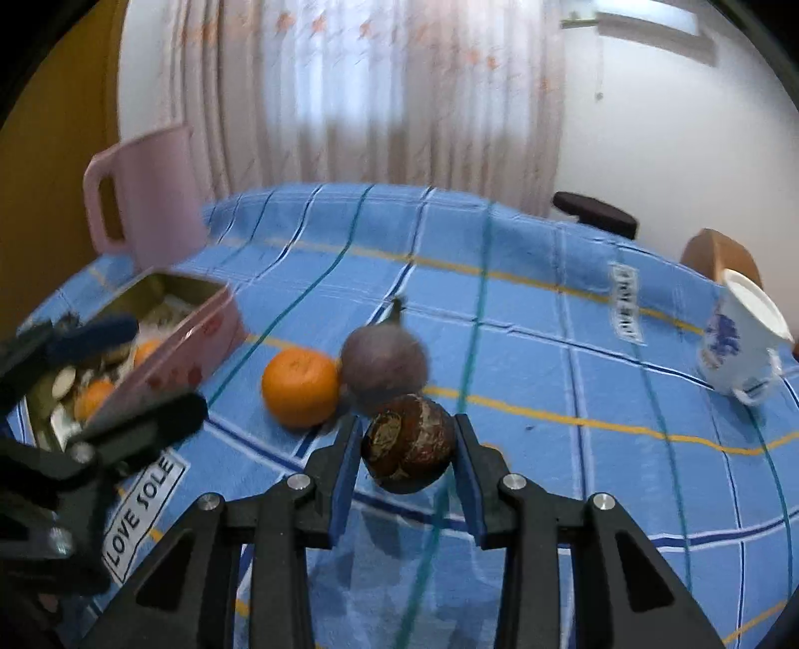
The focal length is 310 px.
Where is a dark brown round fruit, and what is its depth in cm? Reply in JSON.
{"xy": [409, 442], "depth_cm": 9.8}
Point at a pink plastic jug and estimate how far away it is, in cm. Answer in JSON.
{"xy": [170, 212], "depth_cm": 31.2}
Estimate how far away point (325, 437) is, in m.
0.159
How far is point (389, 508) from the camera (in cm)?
13.1
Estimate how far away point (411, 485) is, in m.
0.097
